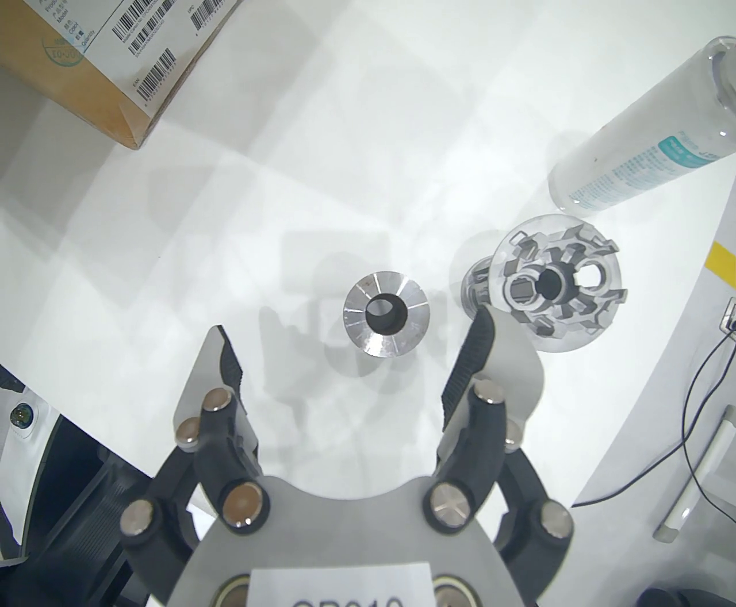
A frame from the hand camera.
Input: Let me check the distance from point <158, 376> to point <308, 329>. Measure in centimetres.
Output: approx. 10.3 centimeters
Input: What's the distance from my viewpoint to point <509, 326> (centimetres)?
Output: approx. 9.3 centimeters
Input: How far does point <486, 411> lie from the point of view of this shot (centimetres)?
Output: approx. 7.4 centimeters
Input: Which of point <163, 483> and point <308, 329> is at the greater distance from the camera?
Output: point <308, 329>
Input: How far back from the lens is point <137, 185> (centimetres)?
Output: approx. 17.6 centimeters
Input: Between point <509, 326> and point <486, 411>, what's the distance (centimetres)?
Output: approx. 3.3 centimeters
Input: How far are point <137, 185> and point <163, 483> from each other (centimetres)?
Output: approx. 18.8 centimeters
